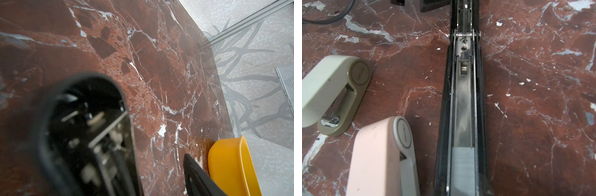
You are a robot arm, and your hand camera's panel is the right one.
Before grasping the cream stapler seen at <317, 90>, should you move the gripper right? Yes or no? no
How far away from the viewer does the cream stapler seen at <317, 90> sit? 0.119 m
In the picture from the camera on the wrist, what's the up/down difference between the cream stapler seen at <317, 90> and the gripper's direction line? 0.033 m up
Does the end effector need a leftward or rightward shift to align with the pink stapler seen at <375, 169>? left
